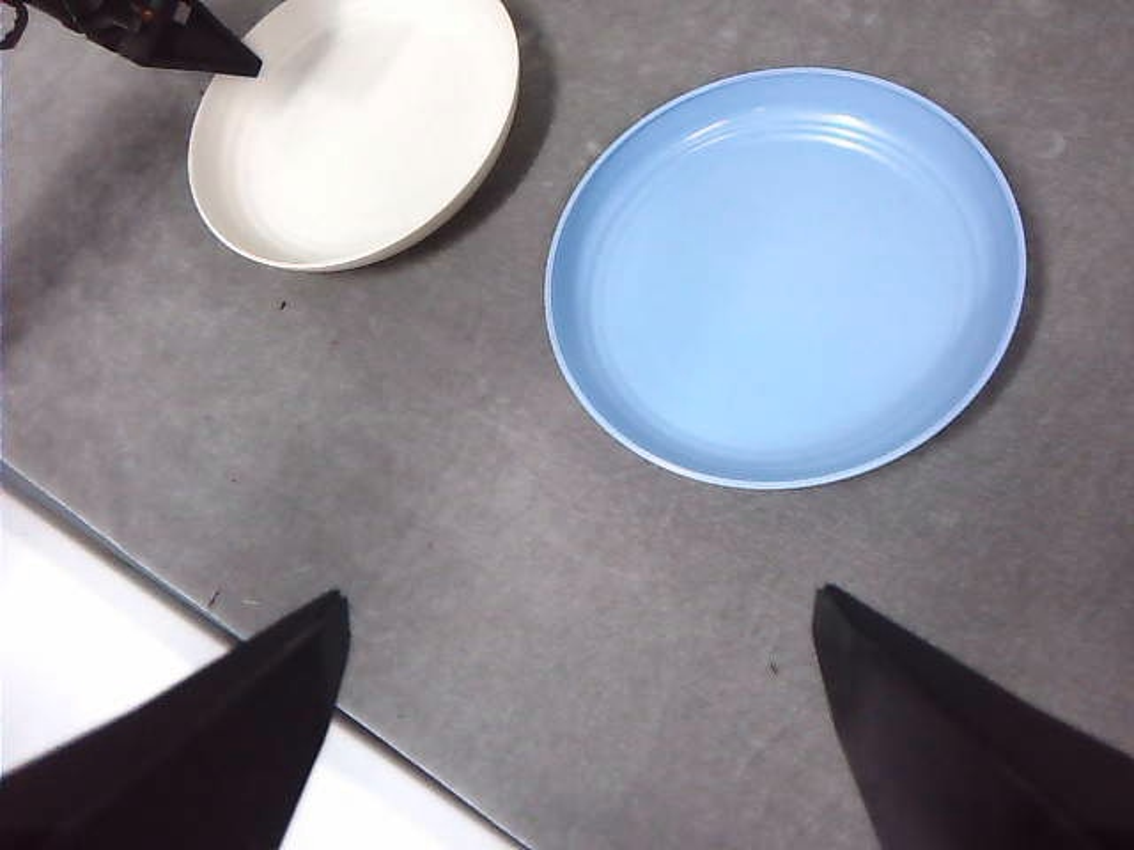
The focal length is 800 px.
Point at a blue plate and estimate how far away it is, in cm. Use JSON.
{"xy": [785, 264], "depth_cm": 36.7}
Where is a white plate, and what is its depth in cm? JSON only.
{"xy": [328, 160], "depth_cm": 45.6}
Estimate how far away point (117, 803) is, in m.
0.071
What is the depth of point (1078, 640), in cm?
29.3
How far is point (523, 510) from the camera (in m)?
0.365
